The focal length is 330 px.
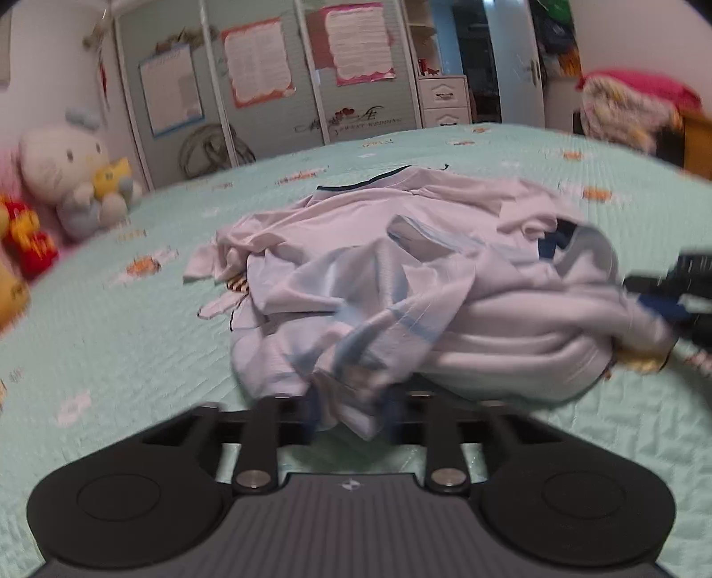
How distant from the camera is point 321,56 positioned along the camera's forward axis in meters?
1.78

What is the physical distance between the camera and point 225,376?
224 mm

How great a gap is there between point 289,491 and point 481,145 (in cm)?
101.2

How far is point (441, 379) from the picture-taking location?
0.516 feet

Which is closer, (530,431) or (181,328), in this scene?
(530,431)

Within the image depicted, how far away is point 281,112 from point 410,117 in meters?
0.91

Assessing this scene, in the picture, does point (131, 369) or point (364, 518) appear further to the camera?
point (131, 369)

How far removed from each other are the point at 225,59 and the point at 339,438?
8.071 feet

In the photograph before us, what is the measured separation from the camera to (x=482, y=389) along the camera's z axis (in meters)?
0.15

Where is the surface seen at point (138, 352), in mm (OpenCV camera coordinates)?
(-202, 48, 267)

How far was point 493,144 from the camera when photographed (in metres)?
0.86

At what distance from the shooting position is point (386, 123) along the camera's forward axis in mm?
2086

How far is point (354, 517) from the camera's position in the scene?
0.05 meters

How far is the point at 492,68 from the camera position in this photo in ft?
12.81

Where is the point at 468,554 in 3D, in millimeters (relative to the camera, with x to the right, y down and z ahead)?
(20, 42, 41)

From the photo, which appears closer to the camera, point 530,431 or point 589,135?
point 530,431

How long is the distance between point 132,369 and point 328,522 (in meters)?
0.28

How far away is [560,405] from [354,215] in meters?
0.35

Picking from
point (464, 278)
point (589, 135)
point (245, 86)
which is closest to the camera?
point (464, 278)

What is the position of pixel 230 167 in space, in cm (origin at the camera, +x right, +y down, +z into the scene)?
(-85.1, -96.0, 210.4)

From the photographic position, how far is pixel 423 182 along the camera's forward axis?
510 millimetres

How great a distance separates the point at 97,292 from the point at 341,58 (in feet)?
7.11

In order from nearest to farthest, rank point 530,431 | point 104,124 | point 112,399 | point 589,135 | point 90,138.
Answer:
1. point 530,431
2. point 112,399
3. point 90,138
4. point 589,135
5. point 104,124
